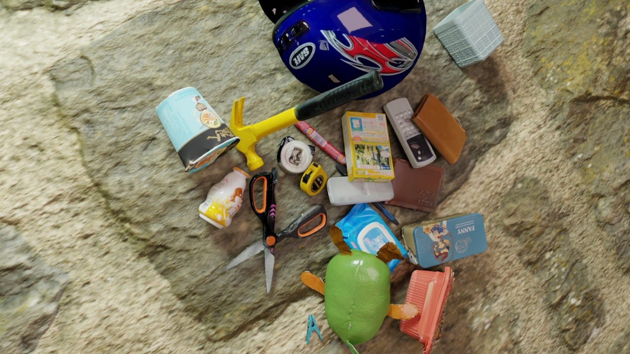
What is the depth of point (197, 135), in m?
0.716
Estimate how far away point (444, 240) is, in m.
0.914
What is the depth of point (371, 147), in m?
0.873
